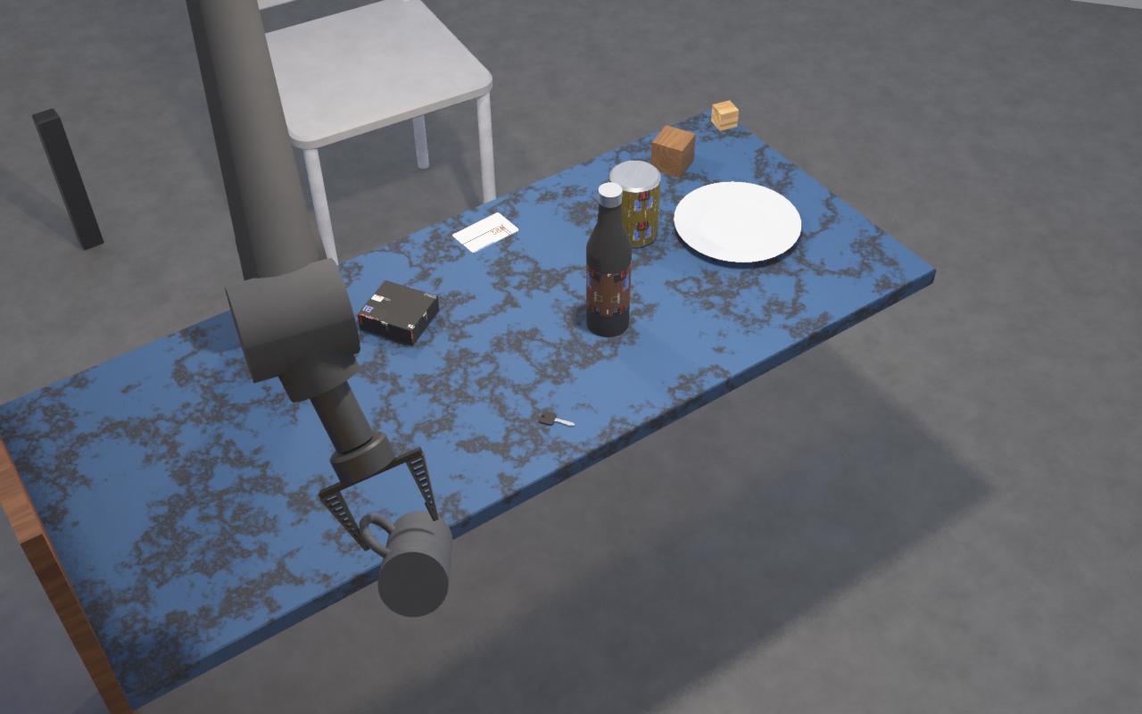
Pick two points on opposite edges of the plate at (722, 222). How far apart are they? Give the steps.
Real size ≈ 18.8 cm
Edges: (674, 222), (800, 222)
Size in the image = 800 − 674 = 126 px
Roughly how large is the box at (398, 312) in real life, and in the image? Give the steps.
Real size ≈ 9.1 cm
Edges: (367, 302), (429, 322)
Size in the image = √((429 − 367)² + (322 − 302)²) = 65 px
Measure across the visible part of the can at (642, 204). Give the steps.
Real size ≈ 12.1 cm
Edges: (629, 161), (654, 239)
Size in the image = √((654 − 629)² + (239 − 161)²) = 82 px
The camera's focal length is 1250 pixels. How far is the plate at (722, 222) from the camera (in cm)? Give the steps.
Distance from the camera = focal length × real size ÷ size in the image = 1250 × 18.8 ÷ 126 = 186.5 cm
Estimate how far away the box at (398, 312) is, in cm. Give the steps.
Distance from the camera = focal length × real size ÷ size in the image = 1250 × 9.1 ÷ 65 = 175.0 cm
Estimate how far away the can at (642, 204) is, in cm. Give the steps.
Distance from the camera = focal length × real size ÷ size in the image = 1250 × 12.1 ÷ 82 = 184.5 cm
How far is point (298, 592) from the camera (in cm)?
142.5
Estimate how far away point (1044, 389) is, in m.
2.563
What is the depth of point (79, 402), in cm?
163.5
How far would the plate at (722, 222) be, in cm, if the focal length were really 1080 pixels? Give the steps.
Distance from the camera = focal length × real size ÷ size in the image = 1080 × 18.8 ÷ 126 = 161.1 cm
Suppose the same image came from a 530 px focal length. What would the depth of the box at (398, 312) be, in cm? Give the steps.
Distance from the camera = focal length × real size ÷ size in the image = 530 × 9.1 ÷ 65 = 74.2 cm
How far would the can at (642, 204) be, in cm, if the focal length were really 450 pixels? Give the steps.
Distance from the camera = focal length × real size ÷ size in the image = 450 × 12.1 ÷ 82 = 66.4 cm
